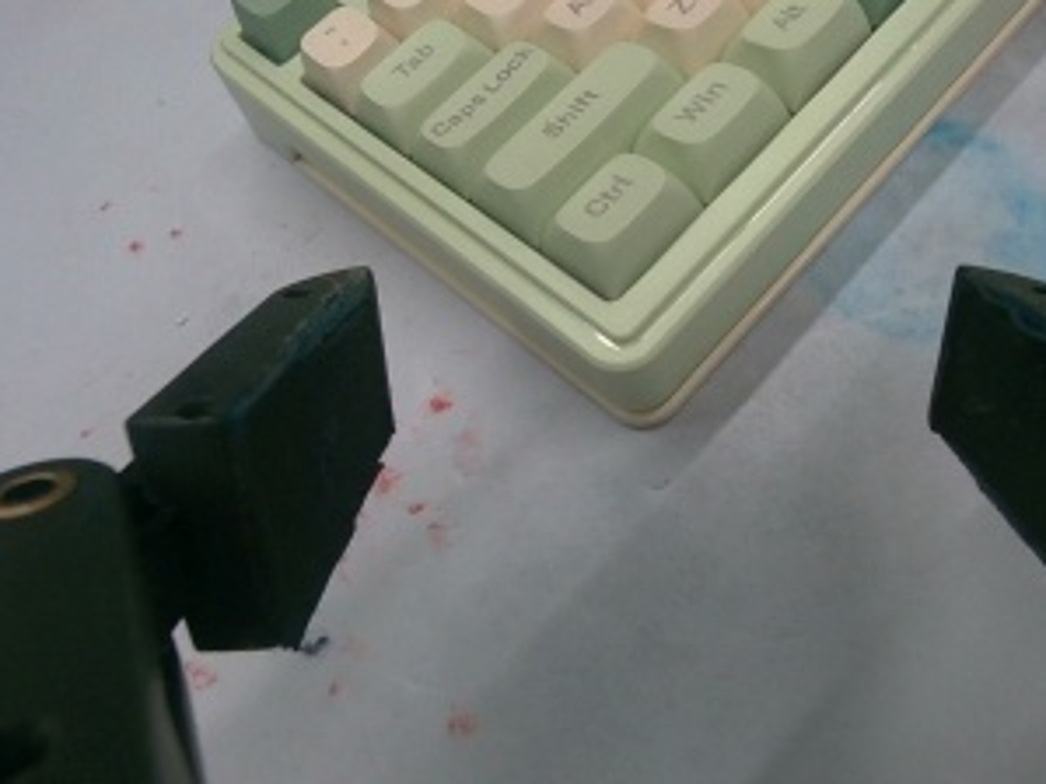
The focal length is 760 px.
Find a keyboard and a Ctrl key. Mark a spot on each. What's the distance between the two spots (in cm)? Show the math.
Keyboard: pixel (610, 120), depth: about 13.1 cm
Ctrl key: pixel (631, 211), depth: about 12.0 cm
Gap across the image: about 1.8 cm
Depth gap = 13.1 - 12.0 = 1.1 cm
Distance = sqrt(gap across the image^2 + depth gap^2) = sqrt(1.8^2 + 1.1^2) = 2.1 cm
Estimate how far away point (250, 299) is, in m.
0.18
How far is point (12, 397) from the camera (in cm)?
18.1
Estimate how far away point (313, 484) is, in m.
0.08
